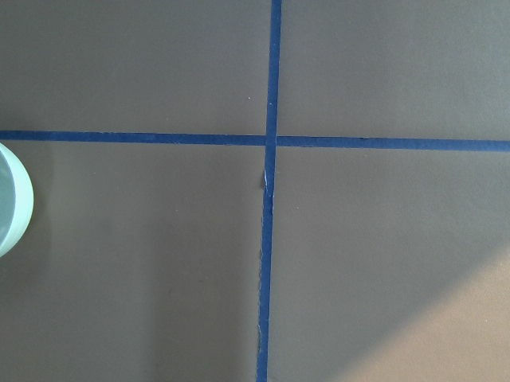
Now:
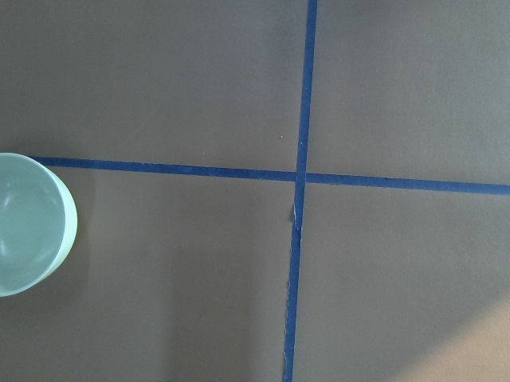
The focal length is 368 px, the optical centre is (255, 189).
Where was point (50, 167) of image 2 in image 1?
[4, 141]
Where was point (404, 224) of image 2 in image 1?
[382, 186]
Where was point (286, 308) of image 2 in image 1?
[260, 279]
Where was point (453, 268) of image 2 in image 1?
[435, 231]
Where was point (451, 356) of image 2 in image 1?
[433, 323]
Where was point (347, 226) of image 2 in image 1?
[322, 191]
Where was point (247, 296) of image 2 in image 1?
[218, 269]
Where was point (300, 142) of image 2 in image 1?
[269, 103]
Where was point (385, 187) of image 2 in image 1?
[361, 148]
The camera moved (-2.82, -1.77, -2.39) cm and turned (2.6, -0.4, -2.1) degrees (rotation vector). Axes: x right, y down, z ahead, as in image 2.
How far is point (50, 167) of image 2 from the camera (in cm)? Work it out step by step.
Same point in image 1: (4, 141)
Lens distortion: small
Without the rotation = (4, 141) rotated by (-2.6, 0.4, 2.1) degrees = (11, 149)
Shift in x = 11 - 50 = -39 px
Pixels from centre = 11 - 255 = -244 px
Depth = (focal length * move right - pixels from centre * move ahead) / shift = (368 * (-2.82) - (-244) * (-2.39)) / (-39) = (-1037.76 - 583.16) / (-39) = -1620.92 / (-39) = 41.6 cm
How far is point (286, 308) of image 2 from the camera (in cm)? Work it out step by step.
Same point in image 1: (260, 279)
Lens distortion: small
Without the rotation = (260, 279) rotated by (-2.6, 0.4, 2.1) degrees = (259, 297)
Shift in x = 259 - 286 = -27 px
Pixels from centre = 259 - 255 = 4 px
Depth = (focal length * move right - pixels from centre * move ahead) / shift = (368 * (-2.82) - 4 * (-2.39)) / (-27) = (-1037.76 - (-9.56)) / (-27) = -1028.2 / (-27) = 38.1 cm
